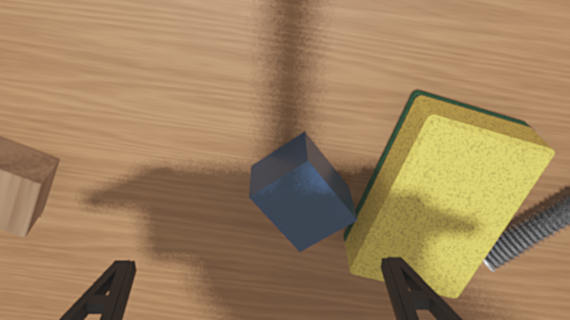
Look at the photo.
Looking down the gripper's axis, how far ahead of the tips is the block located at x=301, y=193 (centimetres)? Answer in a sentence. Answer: The fingertips would come level with the block located at x=301, y=193 after a forward move of 5.8cm.
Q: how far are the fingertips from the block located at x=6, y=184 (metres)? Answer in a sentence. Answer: The Euclidean distance from the gripper fingertips to the block located at x=6, y=184 is 0.134m.
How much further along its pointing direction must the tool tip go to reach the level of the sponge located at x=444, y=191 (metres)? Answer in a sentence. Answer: In the pointing direction, the distance still to close between the jaws and the sponge located at x=444, y=191 is 0.055m.
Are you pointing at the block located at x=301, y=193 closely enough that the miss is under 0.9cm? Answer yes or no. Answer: no
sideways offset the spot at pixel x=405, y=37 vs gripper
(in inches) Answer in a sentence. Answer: The side-to-side move that centers the gripper on the spot at pixel x=405, y=37 is 2.5in right.
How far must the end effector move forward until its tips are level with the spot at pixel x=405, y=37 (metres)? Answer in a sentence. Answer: Only counting the approach direction, the spot at pixel x=405, y=37 is forward of the fingertip plane by 0.086m.
